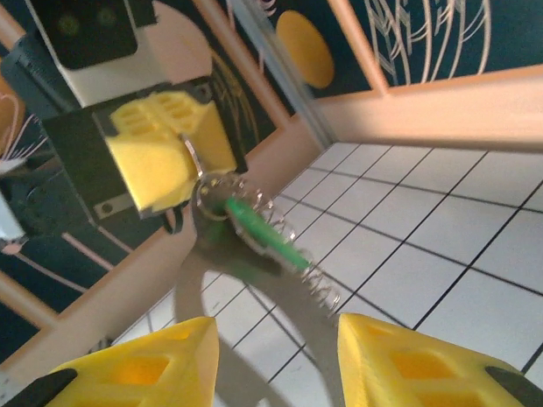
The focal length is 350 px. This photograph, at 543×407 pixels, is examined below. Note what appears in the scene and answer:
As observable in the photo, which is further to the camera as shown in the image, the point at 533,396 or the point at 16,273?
the point at 16,273

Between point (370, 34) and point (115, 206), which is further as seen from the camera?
point (370, 34)

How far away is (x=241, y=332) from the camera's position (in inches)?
20.87

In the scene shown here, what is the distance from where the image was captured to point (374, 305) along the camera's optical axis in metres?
0.43

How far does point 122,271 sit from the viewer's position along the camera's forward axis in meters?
0.78

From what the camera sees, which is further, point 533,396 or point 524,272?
point 524,272

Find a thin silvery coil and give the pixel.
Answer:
(317,285)

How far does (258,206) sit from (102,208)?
0.11 m

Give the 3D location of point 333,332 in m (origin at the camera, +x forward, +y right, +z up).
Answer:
(0.154, 0.028, -0.057)

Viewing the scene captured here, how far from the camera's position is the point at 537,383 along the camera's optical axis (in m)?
0.28

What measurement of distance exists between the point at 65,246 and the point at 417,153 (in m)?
0.73

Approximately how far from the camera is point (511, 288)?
13.62 inches

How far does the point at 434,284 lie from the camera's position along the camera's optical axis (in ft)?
1.31

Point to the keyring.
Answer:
(210, 196)

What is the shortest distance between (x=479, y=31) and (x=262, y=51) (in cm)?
49.3

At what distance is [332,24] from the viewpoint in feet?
2.08

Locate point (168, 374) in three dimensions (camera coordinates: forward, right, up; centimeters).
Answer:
(6.3, -1.9, -3.1)

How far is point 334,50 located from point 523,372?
59.7 cm

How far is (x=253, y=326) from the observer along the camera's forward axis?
1.722 ft

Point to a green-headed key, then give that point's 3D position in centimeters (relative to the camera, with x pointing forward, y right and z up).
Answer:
[266,233], at (14.2, -0.2, -1.2)
